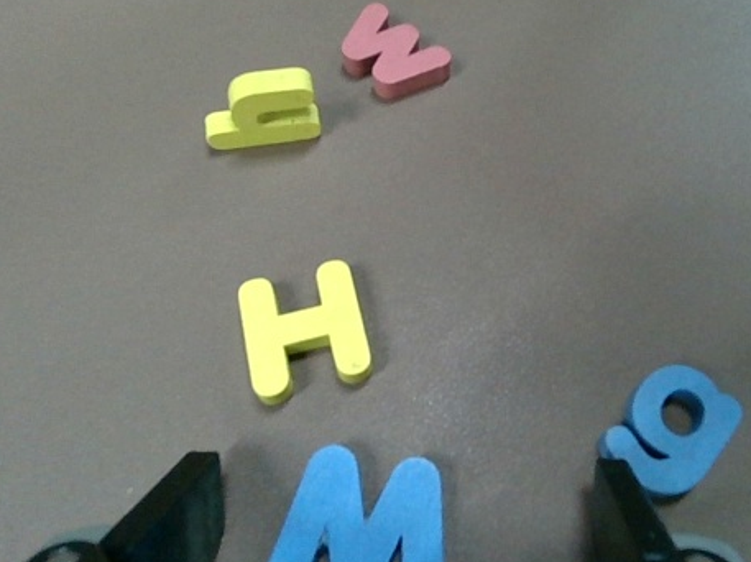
[request] How should I move, left or right, to get my gripper in line with the blue letter at (327, 516)?
[reply] Left
